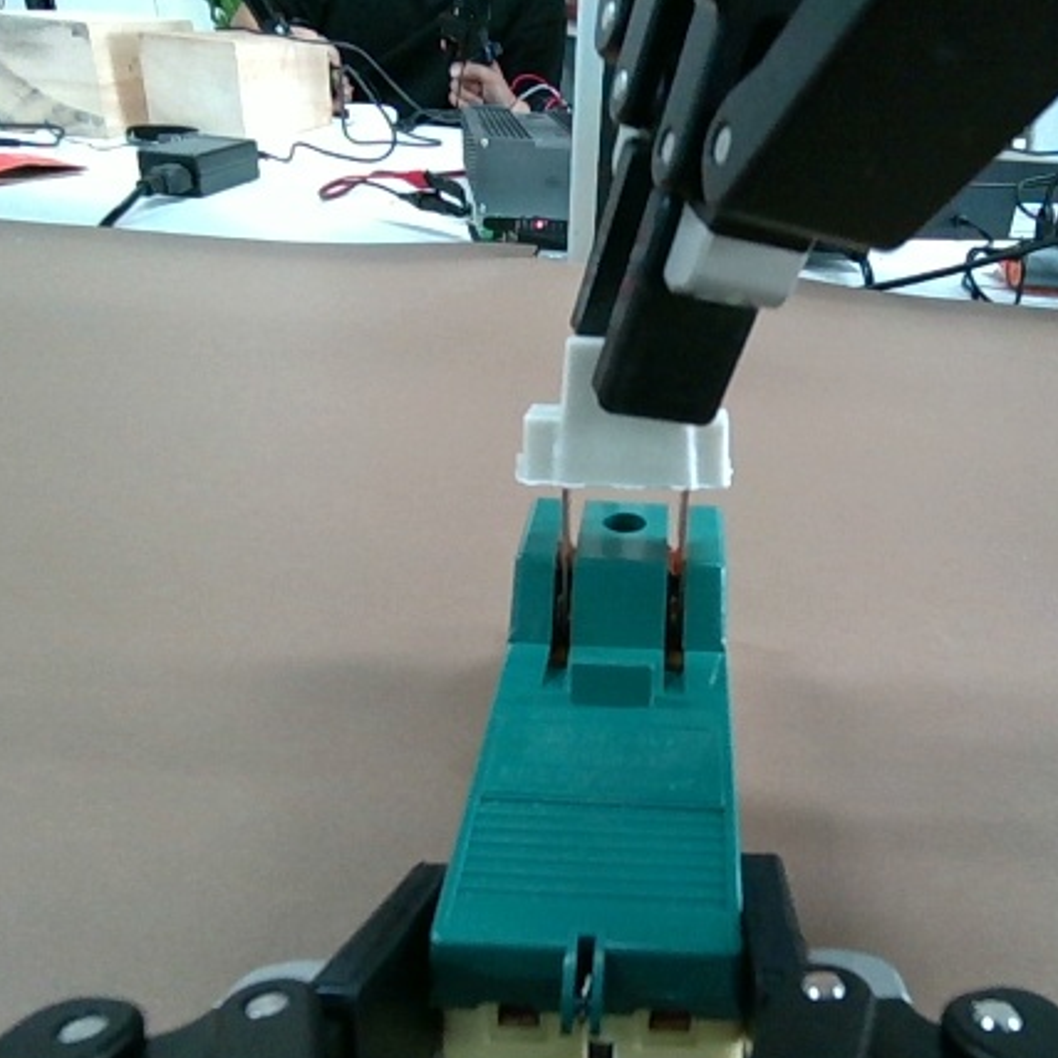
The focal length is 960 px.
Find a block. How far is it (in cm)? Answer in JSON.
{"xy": [226, 83], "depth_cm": 86.4}
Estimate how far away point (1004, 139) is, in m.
0.12
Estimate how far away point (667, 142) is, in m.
0.14
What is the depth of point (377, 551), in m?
0.27
